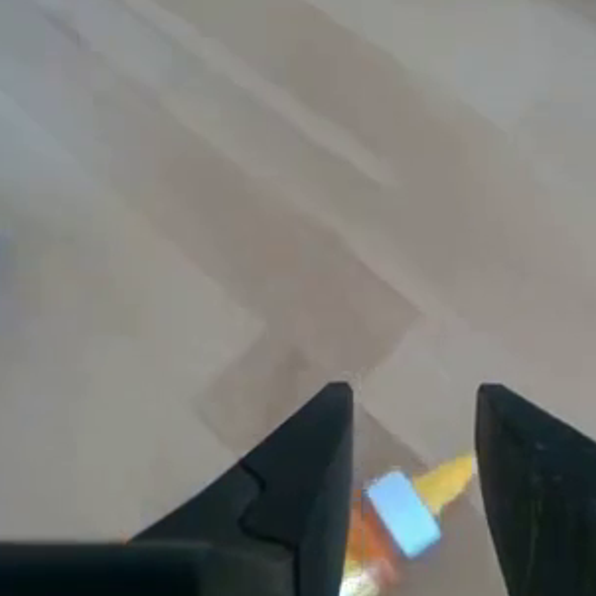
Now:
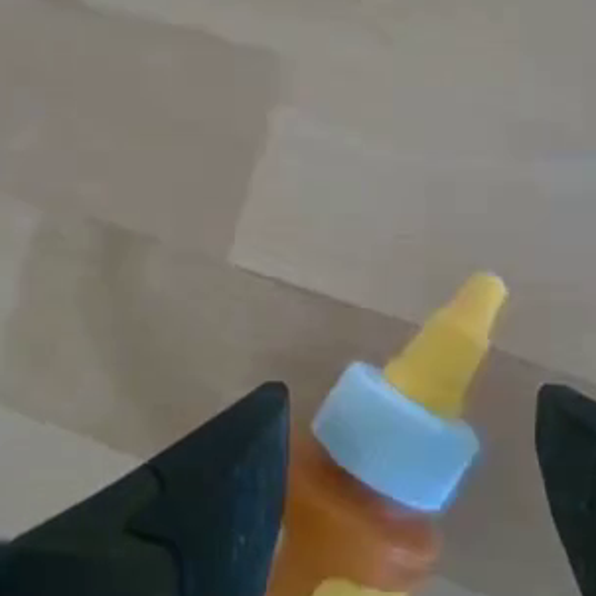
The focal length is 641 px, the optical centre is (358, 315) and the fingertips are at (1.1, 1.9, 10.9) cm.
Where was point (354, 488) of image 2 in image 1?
[378, 525]
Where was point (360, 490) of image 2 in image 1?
[381, 527]
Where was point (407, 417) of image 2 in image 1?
[416, 498]
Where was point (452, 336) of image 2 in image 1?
[445, 483]
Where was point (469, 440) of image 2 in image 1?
[436, 529]
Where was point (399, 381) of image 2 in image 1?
[418, 482]
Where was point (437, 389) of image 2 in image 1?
[430, 502]
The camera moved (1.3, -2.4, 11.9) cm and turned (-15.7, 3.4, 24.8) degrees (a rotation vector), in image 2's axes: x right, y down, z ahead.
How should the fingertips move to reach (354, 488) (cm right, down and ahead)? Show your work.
Match in image 1: (378, 525)
Lens distortion: small
With the camera's turn undone = (378, 525) rotated by (15.7, -3.4, -24.8) degrees = (386, 329)
Disparity in y = 329 - 488 = -159 px
Pixels from centre = 329 - 315 = 14 px
Depth = (focal length · move down - pixels from centre · move ahead) / disparity = (641 · (-2.4) - 14 · 11.9) / (-159) = (-1538.4 - 166.6) / (-159) = -1705 / (-159) = 10.7 cm
Right of the camera = (x - centre x) · depth / focal length = (354 - 358) · 10.7 / 641 = -0.1 cm
Down from the camera = (y - centre y) · depth / focal length = (488 - 315) · 10.7 / 641 = 2.9 cm
From the fingertips = (right, down, depth) - fingertips = (-0.1, 2.9, 10.7) - (1.1, 1.9, 10.9) = (-1.2, 1.0, -0.2) cm
Between the fingers? yes
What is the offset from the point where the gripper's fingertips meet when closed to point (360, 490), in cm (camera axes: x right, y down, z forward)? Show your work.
Match in image 1: (381, 527)
Lens distortion: small
With the camera's turn undone = (381, 527) rotated by (15.7, -3.4, -24.8) degrees = (390, 329)
Disparity in y = 329 - 490 = -161 px
Pixels from centre = 329 - 315 = 14 px
Depth = (focal length · move down - pixels from centre · move ahead) / disparity = (641 · (-2.4) - 14 · 11.9) / (-161) = (-1538.4 - 166.6) / (-161) = -1705 / (-161) = 10.6 cm
Right of the camera = (x - centre x) · depth / focal length = (360 - 358) · 10.6 / 641 = 0.0 cm
Down from the camera = (y - centre y) · depth / focal length = (490 - 315) · 10.6 / 641 = 2.9 cm
From the fingertips = (right, down, depth) - fingertips = (0.0, 2.9, 10.6) - (1.1, 1.9, 10.9) = (-1.1, 1.0, -0.3) cm
Between the fingers? yes
